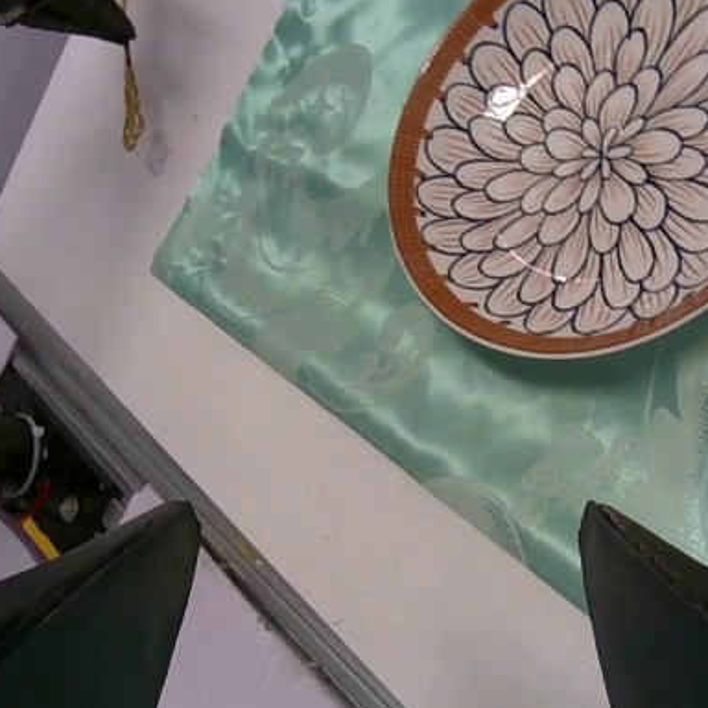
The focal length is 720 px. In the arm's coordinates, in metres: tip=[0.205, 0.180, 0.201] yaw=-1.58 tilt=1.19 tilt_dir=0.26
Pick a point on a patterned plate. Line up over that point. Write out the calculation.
Patterned plate: pixel (613, 142)
Going straight down, the gripper lands at: (651, 555)
Offset right in the picture ≈ -0.002 m
Offset up in the picture ≈ 0.188 m
Picture right, in the arm's axes = (cos(yaw), sin(yaw)) = (cos(-1.58), sin(-1.58)) = (-0.009, -1.000)
Picture up, in the arm's axes = (-sin(yaw), cos(yaw)) = (1.000, -0.009)
Move = offset right × picture right + offset up × picture up = -0.002 × (-0.009, -1.000) + 0.188 × (1.000, -0.009) = (0.188, 0.000) m
Target = tip + move = (0.205, 0.180) + (0.188, 0.000) = (0.393, 0.180) m
Length of the move = √(0.188² + 0.000²) = 0.188 m
Already lined up (within 0.02 m)? 0.188 ≥ 0.02, so no
